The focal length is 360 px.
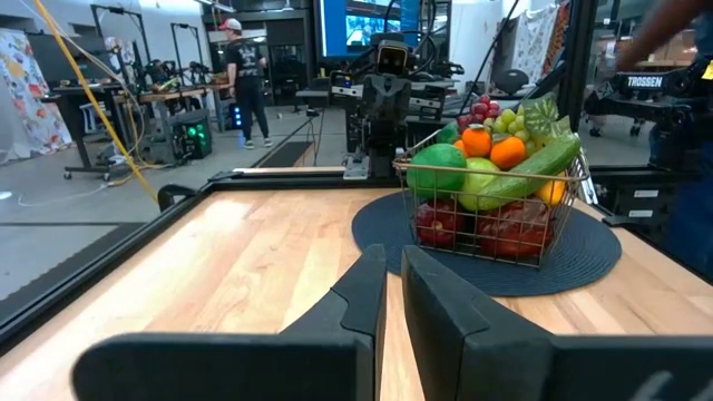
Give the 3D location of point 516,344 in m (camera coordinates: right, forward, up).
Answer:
(0.019, 0.043, -0.017)

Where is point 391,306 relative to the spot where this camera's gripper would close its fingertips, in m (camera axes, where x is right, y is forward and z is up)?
(0.024, 0.273, -0.090)

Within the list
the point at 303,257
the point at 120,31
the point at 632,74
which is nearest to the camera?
the point at 303,257

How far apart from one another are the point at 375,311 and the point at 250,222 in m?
0.57

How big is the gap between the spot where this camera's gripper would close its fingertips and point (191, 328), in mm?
325

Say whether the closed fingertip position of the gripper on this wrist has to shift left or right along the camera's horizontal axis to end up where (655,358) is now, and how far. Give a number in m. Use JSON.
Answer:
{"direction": "right", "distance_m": 0.018}

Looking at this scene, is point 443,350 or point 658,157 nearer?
point 443,350

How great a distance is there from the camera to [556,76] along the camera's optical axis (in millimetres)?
669

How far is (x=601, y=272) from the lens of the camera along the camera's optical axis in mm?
422

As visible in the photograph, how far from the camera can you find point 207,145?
16.158 ft

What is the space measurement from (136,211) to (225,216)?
9.849 ft

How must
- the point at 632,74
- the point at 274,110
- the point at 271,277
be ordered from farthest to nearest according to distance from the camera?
the point at 274,110
the point at 632,74
the point at 271,277

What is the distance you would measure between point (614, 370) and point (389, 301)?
368 mm

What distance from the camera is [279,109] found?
6173 millimetres

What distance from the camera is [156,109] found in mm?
4553

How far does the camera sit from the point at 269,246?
1.716 ft

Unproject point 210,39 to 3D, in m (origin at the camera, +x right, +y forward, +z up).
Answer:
(-2.069, 4.960, 2.279)

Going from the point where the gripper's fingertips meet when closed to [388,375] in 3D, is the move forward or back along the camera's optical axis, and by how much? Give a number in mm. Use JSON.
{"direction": "forward", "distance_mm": 186}

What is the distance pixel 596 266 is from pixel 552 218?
3.11 inches

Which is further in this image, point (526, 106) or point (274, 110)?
point (274, 110)

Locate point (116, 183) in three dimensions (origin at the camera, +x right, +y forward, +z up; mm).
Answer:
(-2646, 3895, 227)

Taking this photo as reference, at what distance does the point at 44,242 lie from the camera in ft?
8.57

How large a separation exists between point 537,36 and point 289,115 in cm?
393.8

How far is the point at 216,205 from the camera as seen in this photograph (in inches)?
26.95

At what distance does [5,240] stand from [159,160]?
216.3 cm

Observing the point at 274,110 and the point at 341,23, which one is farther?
the point at 274,110

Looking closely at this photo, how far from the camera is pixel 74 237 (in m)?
2.66
